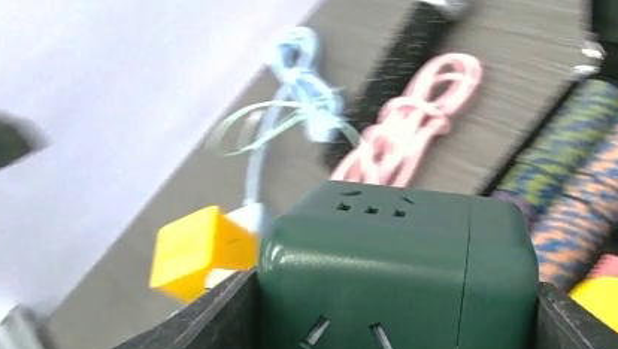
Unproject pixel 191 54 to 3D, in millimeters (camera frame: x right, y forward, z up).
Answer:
(-138, 827, 145)

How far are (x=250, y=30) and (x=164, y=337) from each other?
2.578ft

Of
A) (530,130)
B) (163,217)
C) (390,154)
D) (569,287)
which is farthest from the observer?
(163,217)

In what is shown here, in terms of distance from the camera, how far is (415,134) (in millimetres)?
563

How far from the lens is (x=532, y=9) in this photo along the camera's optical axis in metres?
0.59

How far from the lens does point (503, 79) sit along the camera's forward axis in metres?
0.56

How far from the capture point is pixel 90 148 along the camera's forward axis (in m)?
0.80

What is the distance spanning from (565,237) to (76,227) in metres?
0.61

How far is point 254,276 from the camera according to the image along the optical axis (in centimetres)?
14.0

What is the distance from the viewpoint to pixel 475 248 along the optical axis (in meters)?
0.12

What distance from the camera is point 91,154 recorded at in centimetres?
80.2

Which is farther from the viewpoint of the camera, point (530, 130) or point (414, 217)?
point (530, 130)

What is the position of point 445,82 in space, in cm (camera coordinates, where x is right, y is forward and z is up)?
(12.6, 58.3, 8.4)

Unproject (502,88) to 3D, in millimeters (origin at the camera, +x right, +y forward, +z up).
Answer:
(171, 557, 76)

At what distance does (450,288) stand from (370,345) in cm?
1.9

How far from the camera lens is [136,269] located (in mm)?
716

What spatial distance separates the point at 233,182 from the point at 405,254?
0.59 meters

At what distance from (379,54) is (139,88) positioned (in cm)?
29.9

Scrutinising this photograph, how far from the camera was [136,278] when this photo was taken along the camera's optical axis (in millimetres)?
709

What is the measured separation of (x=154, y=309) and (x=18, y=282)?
237mm

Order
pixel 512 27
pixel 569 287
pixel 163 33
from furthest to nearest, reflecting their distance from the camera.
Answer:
pixel 163 33 > pixel 512 27 > pixel 569 287

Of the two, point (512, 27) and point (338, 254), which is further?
point (512, 27)

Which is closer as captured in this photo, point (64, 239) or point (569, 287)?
point (569, 287)
